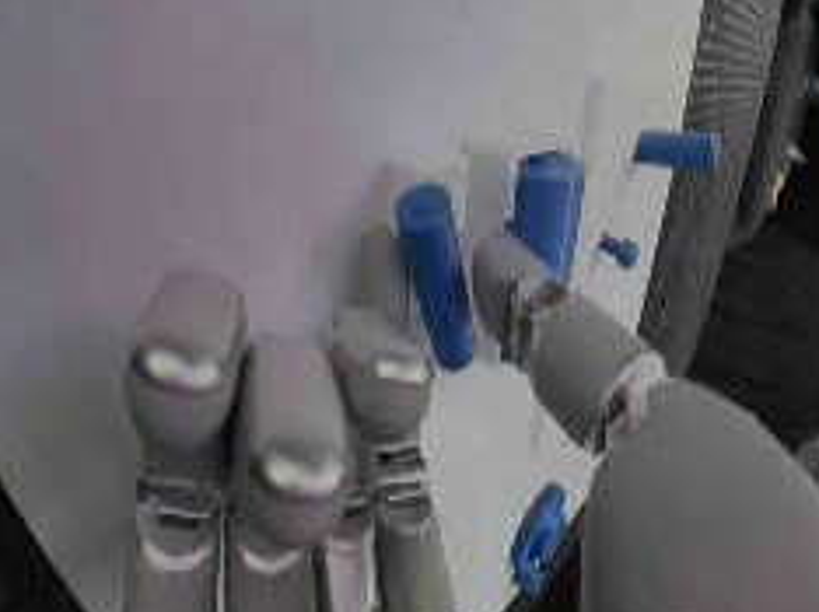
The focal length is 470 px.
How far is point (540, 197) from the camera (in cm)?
14.2
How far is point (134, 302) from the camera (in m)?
0.086
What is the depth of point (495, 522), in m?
0.290
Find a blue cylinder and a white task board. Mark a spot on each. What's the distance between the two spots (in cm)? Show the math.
Blue cylinder: pixel (428, 239), depth ~ 12.2 cm
White task board: pixel (89, 71), depth ~ 6.2 cm
Offset across the image ~ 6.1 cm
Depth offset = 12.2 - 6.2 = 6.0 cm
Total distance = sqrt(offset across the image**2 + depth offset**2) = sqrt(6.1**2 + 6.0**2) = 8.6 cm
